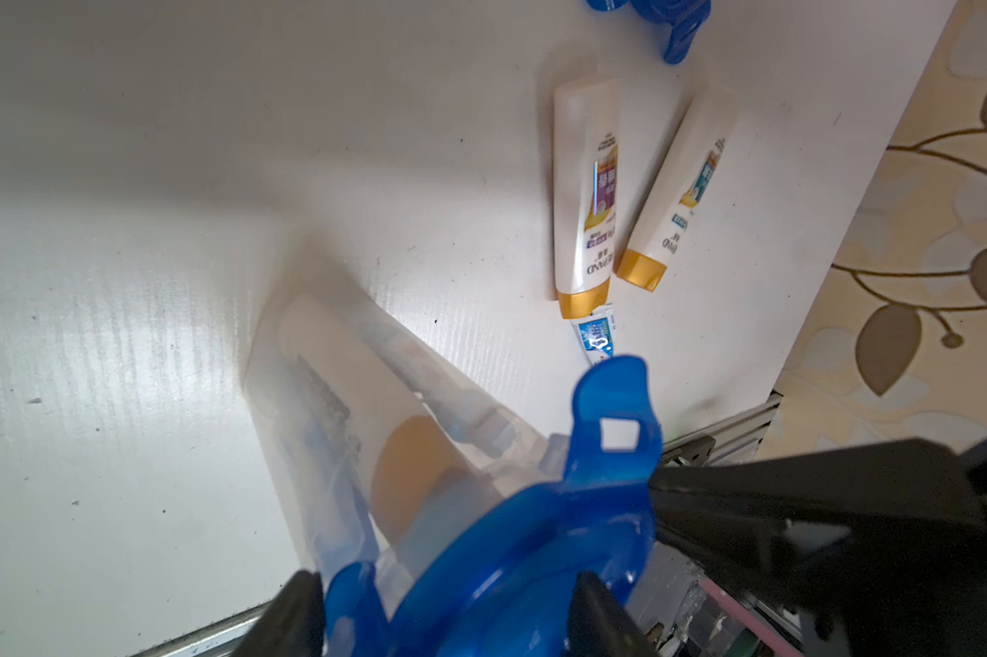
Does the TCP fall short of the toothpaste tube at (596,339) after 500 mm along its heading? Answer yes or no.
no
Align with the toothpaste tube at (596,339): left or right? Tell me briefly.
From what I can see, right.
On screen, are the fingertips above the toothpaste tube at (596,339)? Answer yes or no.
No.
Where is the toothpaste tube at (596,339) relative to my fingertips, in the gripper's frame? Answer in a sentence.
The gripper should go 103 mm to the right, 45 mm down and 210 mm forward.
